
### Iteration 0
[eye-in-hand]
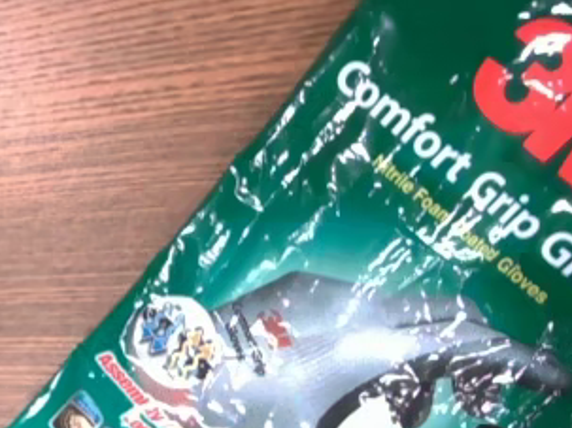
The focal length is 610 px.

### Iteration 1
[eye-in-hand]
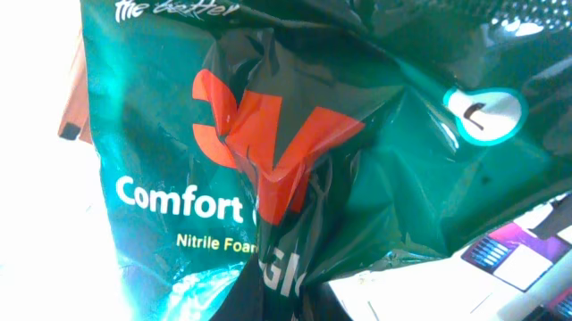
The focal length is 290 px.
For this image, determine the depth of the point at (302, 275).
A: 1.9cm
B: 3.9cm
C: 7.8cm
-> C
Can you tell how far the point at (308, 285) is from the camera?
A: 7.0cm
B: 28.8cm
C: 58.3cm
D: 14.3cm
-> A
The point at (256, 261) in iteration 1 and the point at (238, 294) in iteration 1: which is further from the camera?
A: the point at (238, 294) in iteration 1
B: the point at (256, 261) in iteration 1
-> B
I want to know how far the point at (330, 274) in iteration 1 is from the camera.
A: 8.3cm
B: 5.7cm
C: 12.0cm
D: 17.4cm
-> A
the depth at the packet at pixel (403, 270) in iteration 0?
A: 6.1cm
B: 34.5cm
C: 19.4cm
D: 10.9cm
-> C
